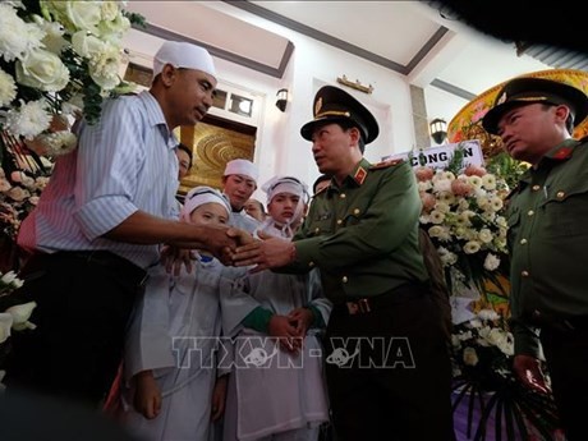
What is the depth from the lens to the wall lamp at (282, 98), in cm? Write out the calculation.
Edges: (283, 88), (281, 111)
Real size parallel to the image plane ~ 31.7 cm
Apparent size = sqrt((283 - 281)**2 + (111 - 88)**2) = 23 px
Focal length ~ 340 px
Distance from the camera = focal length * real size / apparent size = 340 * 31.7 / 23 = 468.6 cm
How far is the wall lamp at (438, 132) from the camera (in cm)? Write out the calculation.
Edges: (438, 117), (438, 144)
Real size parallel to the image plane ~ 39.5 cm
Apparent size = 144 - 117 = 27 px
Distance from the camera = focal length * real size / apparent size = 340 * 39.5 / 27 = 497.4 cm
